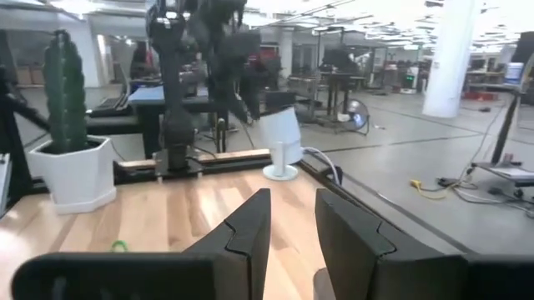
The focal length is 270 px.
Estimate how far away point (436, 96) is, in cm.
463.0
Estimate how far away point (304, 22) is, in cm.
499.6
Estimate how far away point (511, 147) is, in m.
3.295
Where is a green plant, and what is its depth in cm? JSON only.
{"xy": [63, 73], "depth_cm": 51.7}
